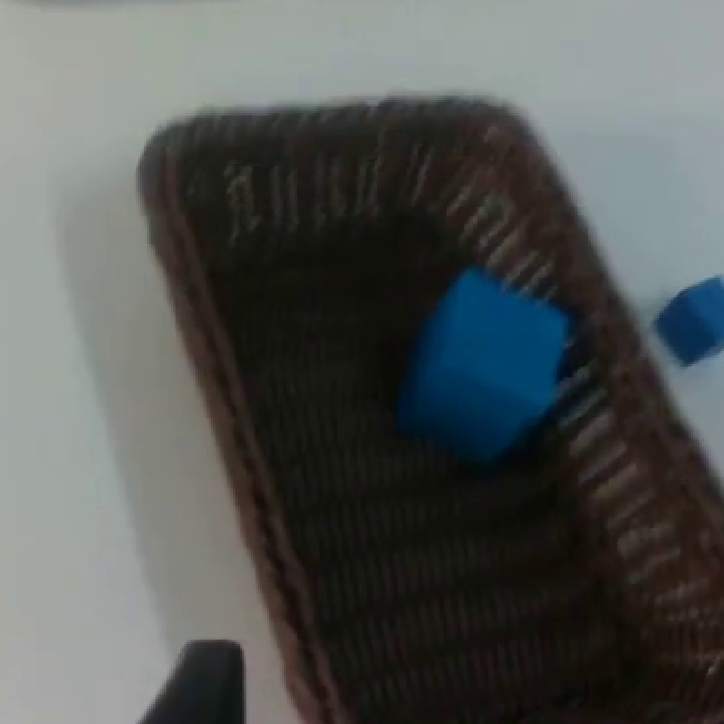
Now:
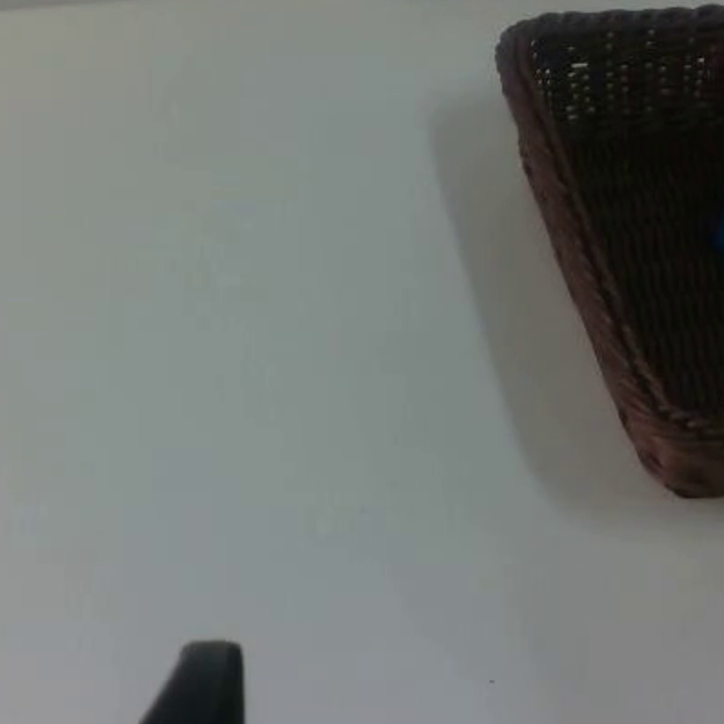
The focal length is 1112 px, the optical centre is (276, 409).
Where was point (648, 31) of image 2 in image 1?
[319, 138]
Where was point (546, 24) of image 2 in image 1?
[200, 132]
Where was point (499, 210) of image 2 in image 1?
[150, 360]
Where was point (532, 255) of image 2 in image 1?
[192, 431]
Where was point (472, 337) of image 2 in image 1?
[125, 570]
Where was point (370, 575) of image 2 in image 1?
out of view
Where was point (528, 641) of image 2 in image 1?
out of view
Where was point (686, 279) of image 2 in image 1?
[368, 468]
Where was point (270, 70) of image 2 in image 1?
out of view
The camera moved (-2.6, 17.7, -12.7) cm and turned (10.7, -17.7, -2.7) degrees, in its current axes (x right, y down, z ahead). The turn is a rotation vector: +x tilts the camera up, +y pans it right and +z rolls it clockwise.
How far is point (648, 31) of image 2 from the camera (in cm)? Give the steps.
In image 1: (319, 138)
Lens distortion: small
Without the rotation = (319, 138) rotated by (-10.7, 17.7, 2.7) degrees = (682, 353)
Parallax in y = 353 - 31 = 322 px
Pixels from centre = 353 - 409 = -56 px
Depth = (focal length * move down - pixels from centre * move ahead) / parallax = (1112 * 17.7 - (-56) * (-12.7)) / 322 = (19682.4 - 711.2) / 322 = 18971.2 / 322 = 58.9 cm
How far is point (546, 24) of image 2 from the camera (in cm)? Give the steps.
In image 1: (200, 132)
Lens distortion: small
Without the rotation = (200, 132) rotated by (-10.7, 17.7, 2.7) degrees = (555, 347)
Parallax in y = 347 - 24 = 323 px
Pixels from centre = 347 - 409 = -62 px
Depth = (focal length * move down - pixels from centre * move ahead) / parallax = (1112 * 17.7 - (-62) * (-12.7)) / 323 = (19682.4 - 787.4) / 323 = 18895 / 323 = 58.5 cm
